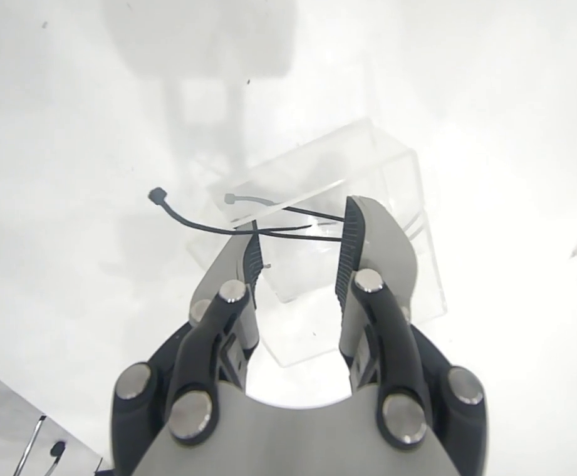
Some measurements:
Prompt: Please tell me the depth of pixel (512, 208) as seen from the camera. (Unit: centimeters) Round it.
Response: 16

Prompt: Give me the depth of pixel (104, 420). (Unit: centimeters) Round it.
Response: 25

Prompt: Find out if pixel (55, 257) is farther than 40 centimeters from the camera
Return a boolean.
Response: false

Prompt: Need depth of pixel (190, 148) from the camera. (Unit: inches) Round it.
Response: 5

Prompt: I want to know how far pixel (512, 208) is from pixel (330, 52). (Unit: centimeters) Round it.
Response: 14

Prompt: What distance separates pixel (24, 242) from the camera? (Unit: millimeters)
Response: 153

